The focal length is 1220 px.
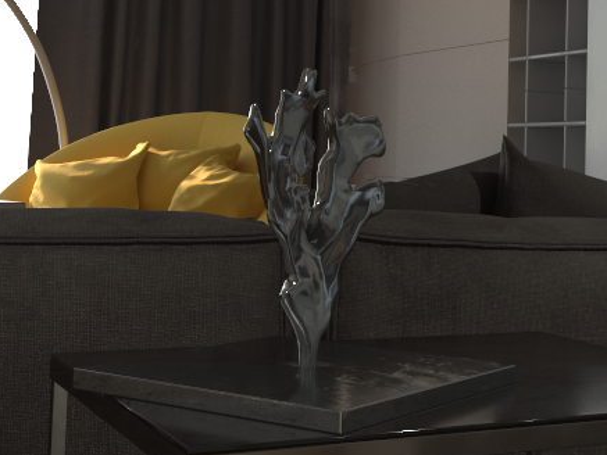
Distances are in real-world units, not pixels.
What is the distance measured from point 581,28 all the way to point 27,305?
435 centimetres

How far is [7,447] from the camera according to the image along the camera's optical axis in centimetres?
148

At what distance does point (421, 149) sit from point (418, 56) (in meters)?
0.52

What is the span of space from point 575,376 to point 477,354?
153mm

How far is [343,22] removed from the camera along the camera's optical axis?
7906 mm

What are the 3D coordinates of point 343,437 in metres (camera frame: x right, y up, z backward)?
(0.03, -0.15, -0.92)

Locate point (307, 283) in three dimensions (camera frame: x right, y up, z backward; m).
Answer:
(0.00, -0.05, -1.12)

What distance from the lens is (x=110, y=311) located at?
1526 mm

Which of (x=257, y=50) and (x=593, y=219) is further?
(x=257, y=50)

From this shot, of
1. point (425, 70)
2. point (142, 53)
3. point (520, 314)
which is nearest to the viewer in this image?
point (520, 314)

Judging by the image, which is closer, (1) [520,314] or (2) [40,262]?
(2) [40,262]

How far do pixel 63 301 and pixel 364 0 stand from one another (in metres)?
6.32

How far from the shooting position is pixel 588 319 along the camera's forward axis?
167 cm

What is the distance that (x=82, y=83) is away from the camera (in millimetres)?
7075

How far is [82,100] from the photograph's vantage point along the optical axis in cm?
708

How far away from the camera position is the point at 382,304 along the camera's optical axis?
5.26 ft

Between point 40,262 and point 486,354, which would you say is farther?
point 40,262

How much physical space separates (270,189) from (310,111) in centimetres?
9

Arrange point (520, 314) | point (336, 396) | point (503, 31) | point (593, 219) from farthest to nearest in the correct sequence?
point (503, 31), point (593, 219), point (520, 314), point (336, 396)

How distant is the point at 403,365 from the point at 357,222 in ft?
0.47

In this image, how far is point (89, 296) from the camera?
1522 mm

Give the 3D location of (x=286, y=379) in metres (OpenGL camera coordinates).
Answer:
(-0.01, -0.13, -1.06)

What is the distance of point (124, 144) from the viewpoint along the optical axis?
6061 mm
